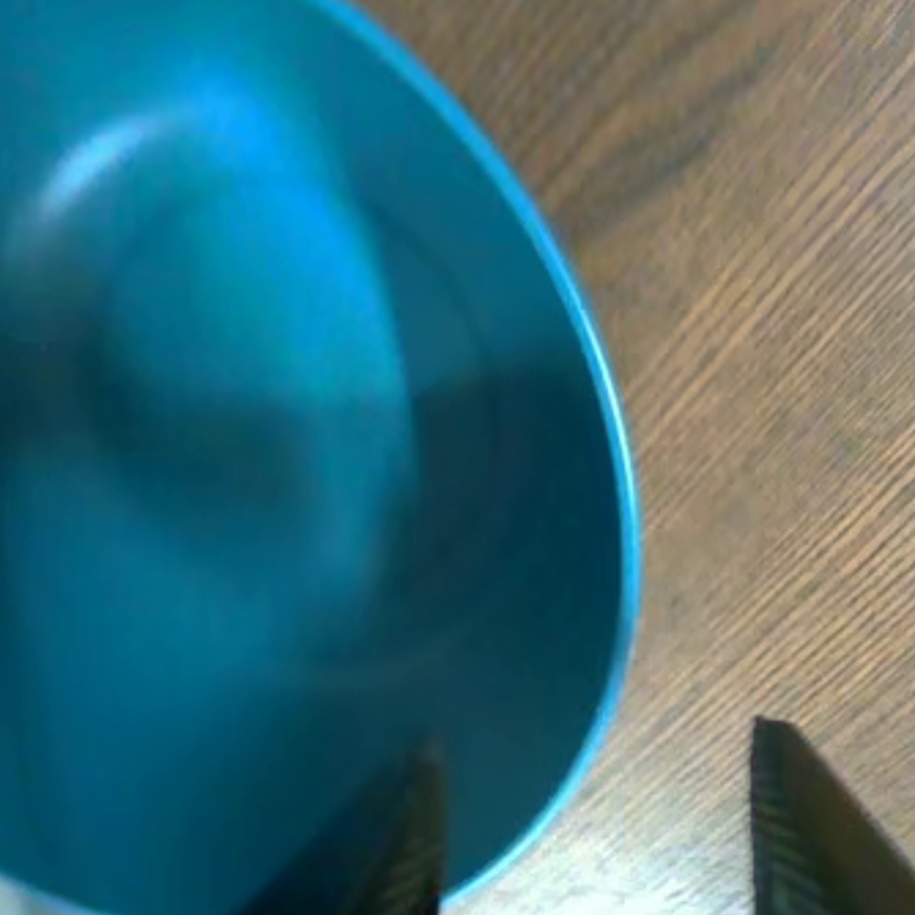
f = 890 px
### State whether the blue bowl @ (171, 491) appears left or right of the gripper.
In this image, the blue bowl @ (171, 491) sits on the gripper's left.

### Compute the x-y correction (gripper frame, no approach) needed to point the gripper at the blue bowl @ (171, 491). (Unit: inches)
To line the gripper up with the blue bowl @ (171, 491) in its own frame, it should move 3.6 inches to the left and 0.8 inches down.

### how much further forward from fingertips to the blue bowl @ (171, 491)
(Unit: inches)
Counting only the direction the gripper points, the blue bowl @ (171, 491) is ahead of the jaw tips by 4.1 inches.

